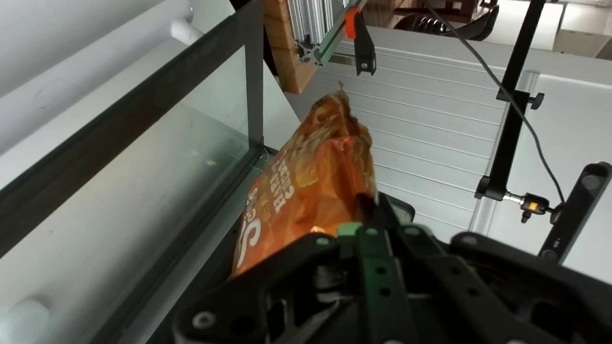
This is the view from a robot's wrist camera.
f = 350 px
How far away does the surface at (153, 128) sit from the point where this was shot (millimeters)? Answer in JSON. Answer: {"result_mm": 213}
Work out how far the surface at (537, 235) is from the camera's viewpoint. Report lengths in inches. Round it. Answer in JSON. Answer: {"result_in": 48}
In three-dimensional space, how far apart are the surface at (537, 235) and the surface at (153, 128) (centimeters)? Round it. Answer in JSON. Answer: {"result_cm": 135}
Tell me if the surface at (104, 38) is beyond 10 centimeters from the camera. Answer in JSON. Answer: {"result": true}
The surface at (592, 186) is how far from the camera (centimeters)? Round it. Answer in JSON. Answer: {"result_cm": 47}
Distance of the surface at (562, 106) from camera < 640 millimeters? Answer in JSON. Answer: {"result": false}
